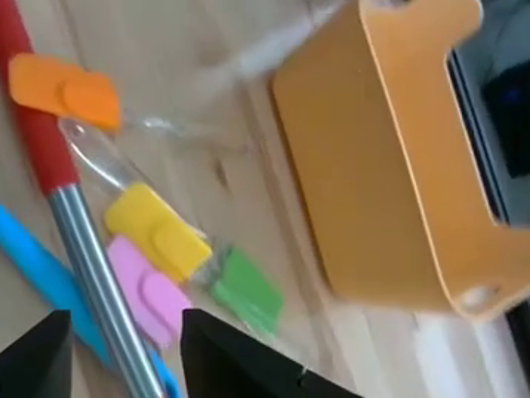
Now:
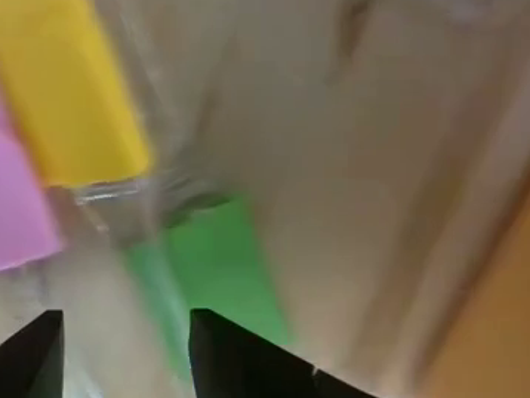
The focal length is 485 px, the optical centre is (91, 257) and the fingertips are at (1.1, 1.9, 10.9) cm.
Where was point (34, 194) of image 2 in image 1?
[175, 289]
